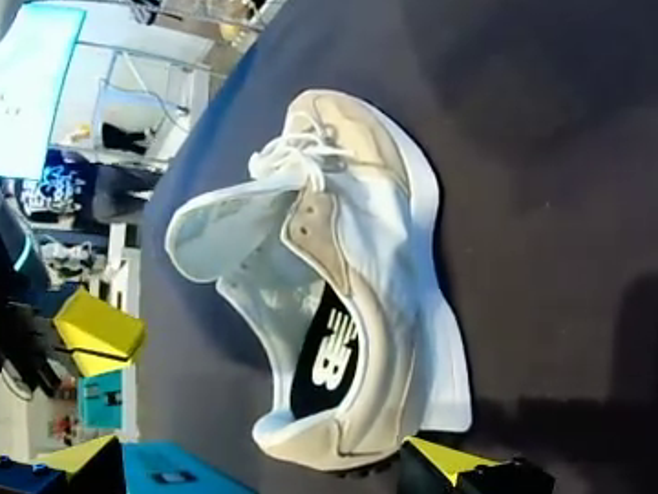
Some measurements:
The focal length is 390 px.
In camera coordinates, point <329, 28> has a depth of 0.392 m.
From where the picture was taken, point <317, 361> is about 0.223 m away.
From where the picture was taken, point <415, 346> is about 0.201 m away.
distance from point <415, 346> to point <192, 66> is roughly 3.291 m
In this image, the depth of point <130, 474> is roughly 0.396 m.
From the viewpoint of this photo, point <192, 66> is 2.854 m away.
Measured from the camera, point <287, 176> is 0.205 m away.
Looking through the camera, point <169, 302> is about 0.717 m away.
